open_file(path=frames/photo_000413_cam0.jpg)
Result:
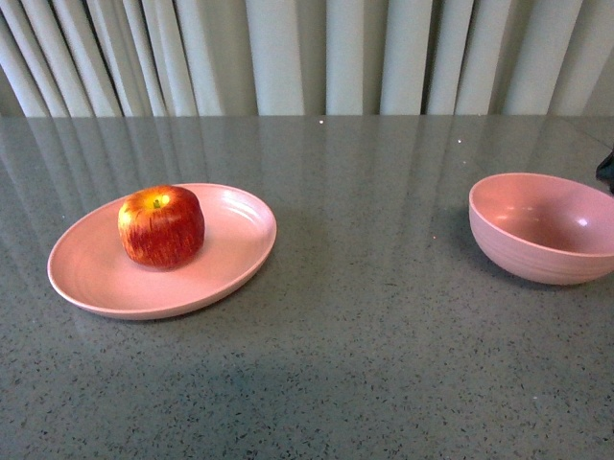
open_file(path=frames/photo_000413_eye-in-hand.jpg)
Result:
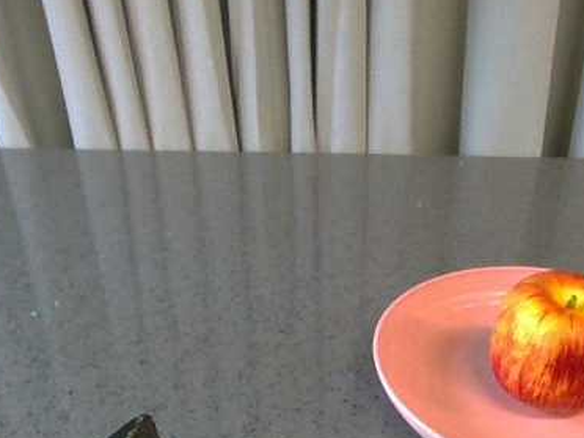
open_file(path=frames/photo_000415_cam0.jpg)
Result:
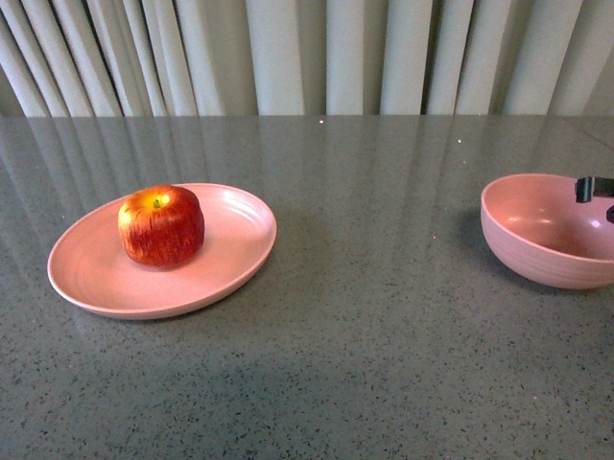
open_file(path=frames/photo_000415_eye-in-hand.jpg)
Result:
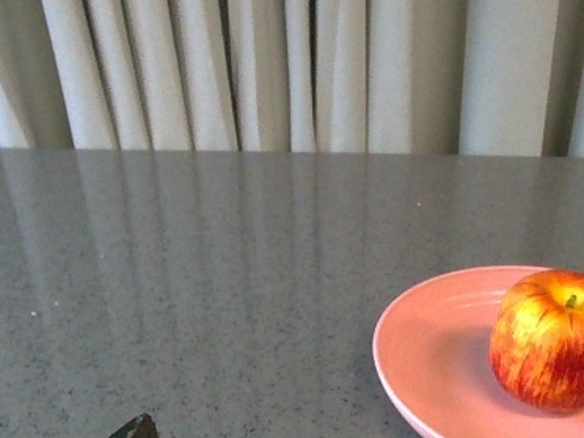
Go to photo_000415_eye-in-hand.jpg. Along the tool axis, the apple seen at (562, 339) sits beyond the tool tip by 16 centimetres.
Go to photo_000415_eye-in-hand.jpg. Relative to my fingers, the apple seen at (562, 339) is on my right.
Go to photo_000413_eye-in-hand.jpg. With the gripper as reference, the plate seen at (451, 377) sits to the right.
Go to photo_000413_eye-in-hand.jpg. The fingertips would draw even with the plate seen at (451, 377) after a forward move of 21 centimetres.
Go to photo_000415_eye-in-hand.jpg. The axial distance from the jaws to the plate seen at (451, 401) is 19 centimetres.
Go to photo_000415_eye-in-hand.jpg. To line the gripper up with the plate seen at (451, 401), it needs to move 4 centimetres to the right.
